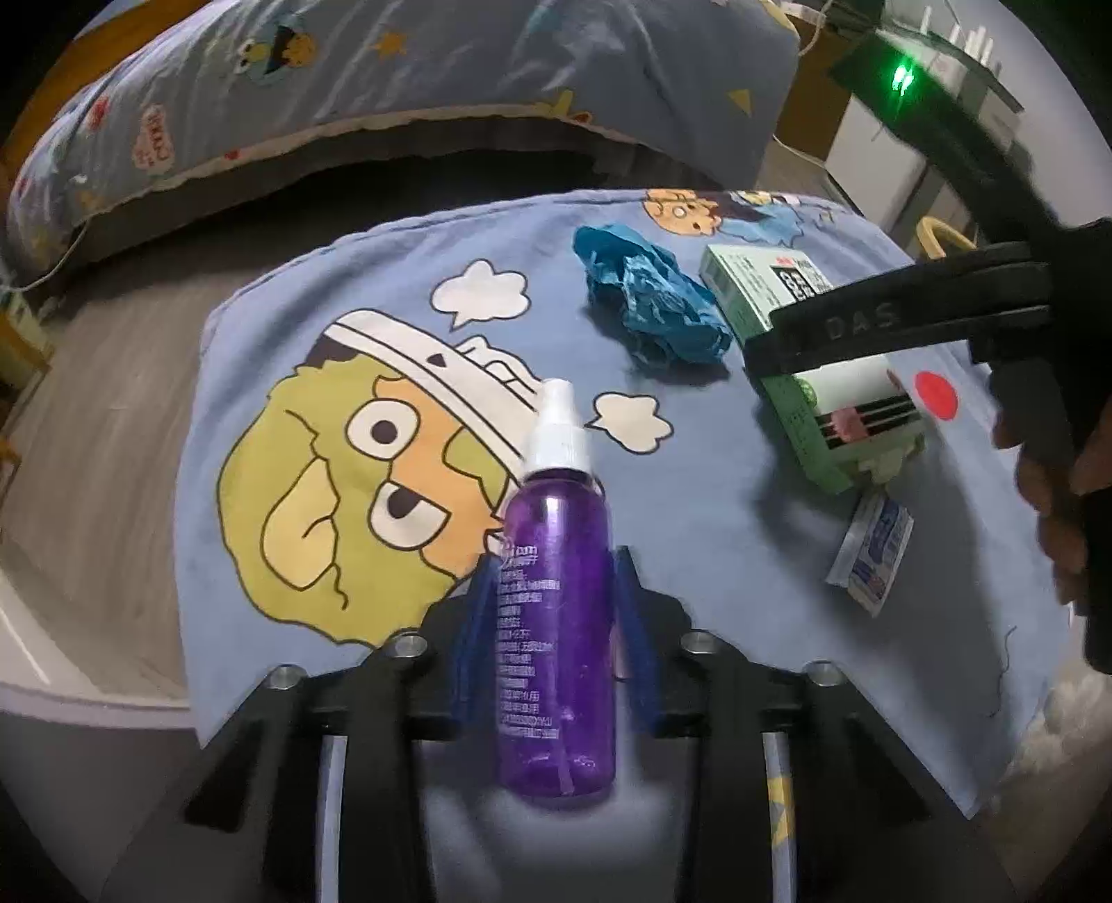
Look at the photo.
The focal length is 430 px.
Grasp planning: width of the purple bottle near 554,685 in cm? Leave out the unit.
2.9
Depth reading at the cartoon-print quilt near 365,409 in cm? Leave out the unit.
15.6
